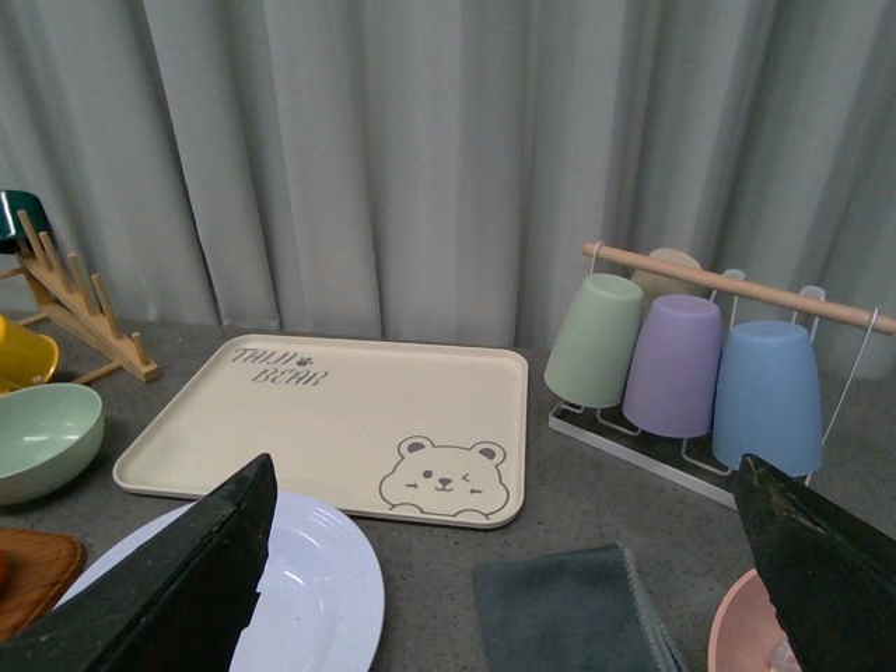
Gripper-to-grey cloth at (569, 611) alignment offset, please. right 3.0 inches, down 11.3 inches
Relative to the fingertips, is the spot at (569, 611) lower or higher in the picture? lower
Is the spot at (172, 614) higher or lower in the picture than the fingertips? lower
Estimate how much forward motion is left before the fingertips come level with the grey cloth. 6.6 inches
